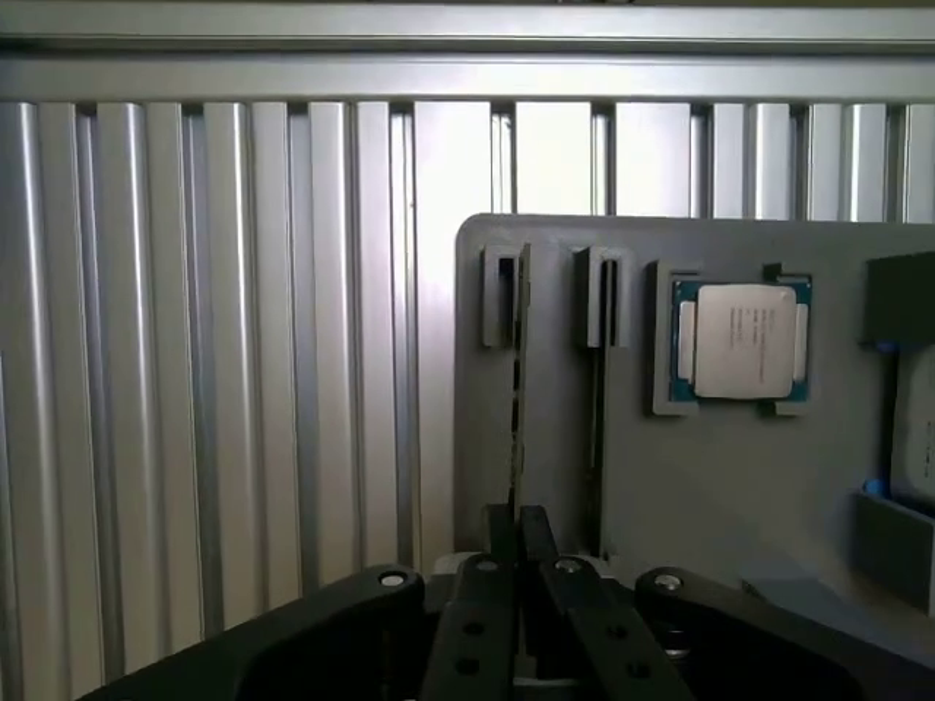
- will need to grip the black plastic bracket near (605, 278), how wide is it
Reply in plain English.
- I'd estimate 1.8 centimetres.
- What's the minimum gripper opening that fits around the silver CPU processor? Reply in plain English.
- 4.8 centimetres
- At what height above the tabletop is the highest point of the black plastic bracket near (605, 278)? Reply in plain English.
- It reaches 3.6 centimetres.
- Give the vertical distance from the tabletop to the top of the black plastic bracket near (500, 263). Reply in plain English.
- Its top is 2.8 centimetres up.
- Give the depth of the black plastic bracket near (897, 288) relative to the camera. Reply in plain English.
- Looks like 20.9 centimetres.
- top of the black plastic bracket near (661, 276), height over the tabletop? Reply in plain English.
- Its top is 1.9 centimetres up.
